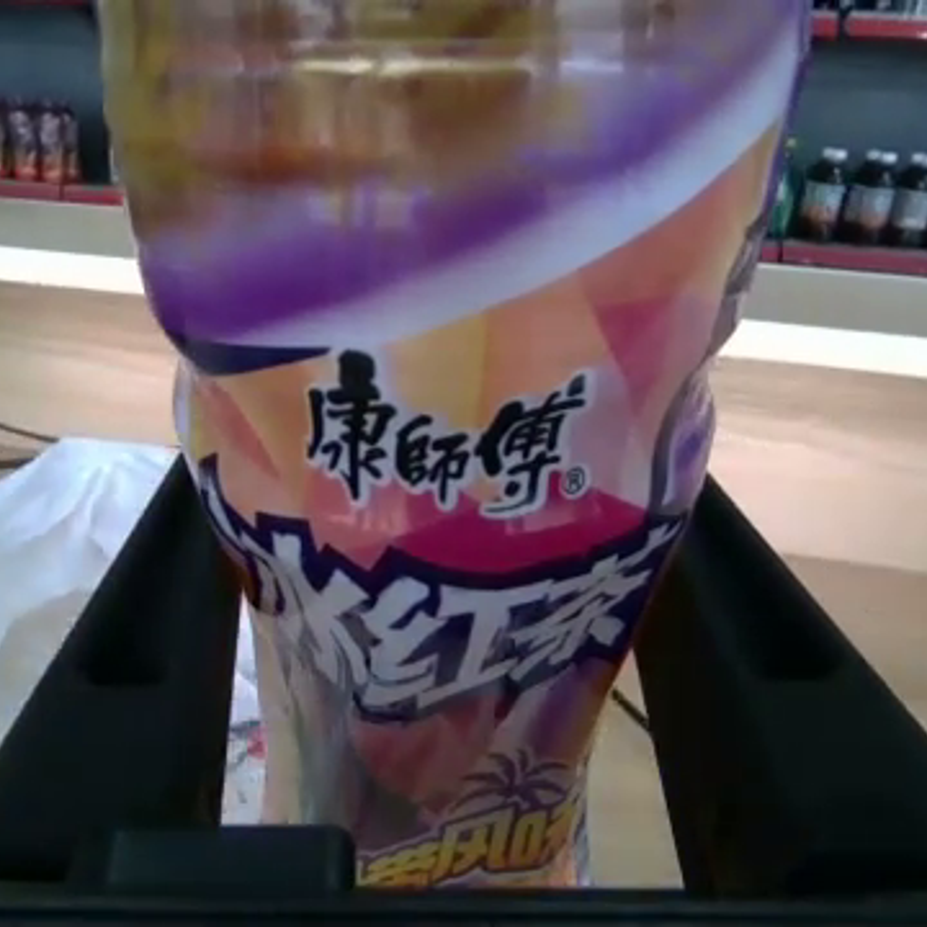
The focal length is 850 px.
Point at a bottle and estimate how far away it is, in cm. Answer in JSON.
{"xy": [917, 181], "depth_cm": 158.6}
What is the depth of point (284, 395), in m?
0.07
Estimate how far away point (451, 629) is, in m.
0.08
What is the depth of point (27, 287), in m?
0.56
